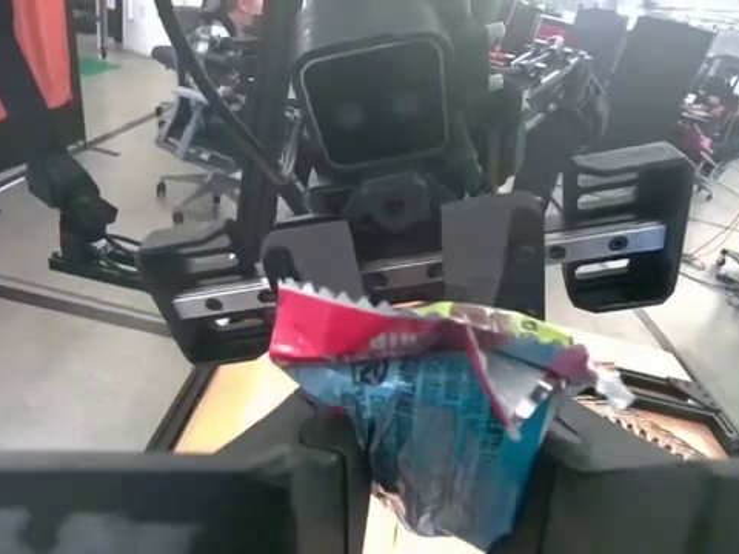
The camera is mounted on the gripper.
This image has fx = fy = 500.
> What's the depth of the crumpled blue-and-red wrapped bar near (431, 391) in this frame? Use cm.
Somewhere near 6.9 cm.
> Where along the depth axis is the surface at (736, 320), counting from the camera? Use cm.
Roughly 335.6 cm.
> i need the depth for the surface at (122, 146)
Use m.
Looks like 3.436 m.
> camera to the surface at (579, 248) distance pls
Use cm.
Somewhere near 16.1 cm.
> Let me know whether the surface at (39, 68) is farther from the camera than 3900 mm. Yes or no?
no
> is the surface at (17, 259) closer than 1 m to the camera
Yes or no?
no
